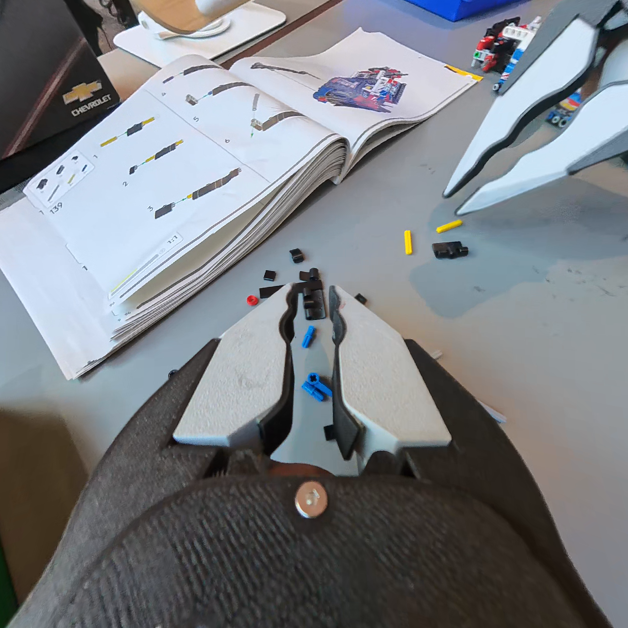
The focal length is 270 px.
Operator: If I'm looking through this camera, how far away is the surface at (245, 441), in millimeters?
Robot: ~65 millimeters
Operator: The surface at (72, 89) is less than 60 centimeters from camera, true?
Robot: Yes
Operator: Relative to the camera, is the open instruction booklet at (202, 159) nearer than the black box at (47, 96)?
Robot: Yes
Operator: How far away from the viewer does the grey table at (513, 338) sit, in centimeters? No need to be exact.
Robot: ~19 centimeters
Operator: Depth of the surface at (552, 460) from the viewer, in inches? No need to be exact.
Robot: ~6 inches
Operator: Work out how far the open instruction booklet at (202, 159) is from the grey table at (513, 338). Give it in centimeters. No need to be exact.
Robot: ~28 centimeters
